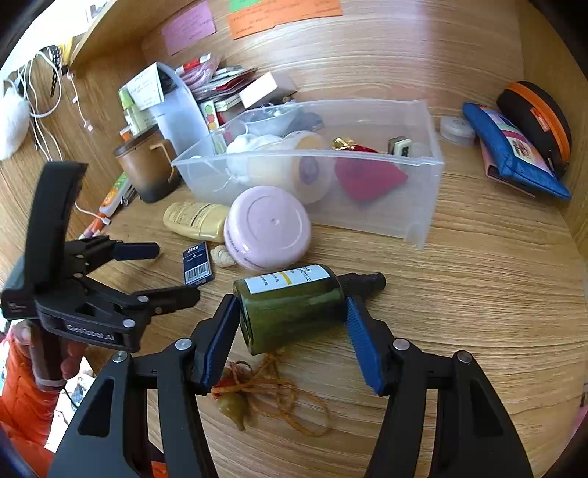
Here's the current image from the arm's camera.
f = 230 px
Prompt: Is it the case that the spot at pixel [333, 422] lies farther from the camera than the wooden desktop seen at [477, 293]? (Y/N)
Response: N.

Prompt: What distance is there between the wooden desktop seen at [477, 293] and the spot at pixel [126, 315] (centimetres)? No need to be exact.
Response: Estimated: 23 cm.

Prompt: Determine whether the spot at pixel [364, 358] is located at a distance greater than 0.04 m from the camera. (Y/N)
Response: Y.

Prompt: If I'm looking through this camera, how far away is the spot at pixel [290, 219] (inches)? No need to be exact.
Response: The depth is 6 in.

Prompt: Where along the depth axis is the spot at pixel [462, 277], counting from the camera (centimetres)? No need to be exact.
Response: It's 13 cm away.

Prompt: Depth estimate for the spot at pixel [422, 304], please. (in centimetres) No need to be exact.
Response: Depth: 13 cm.

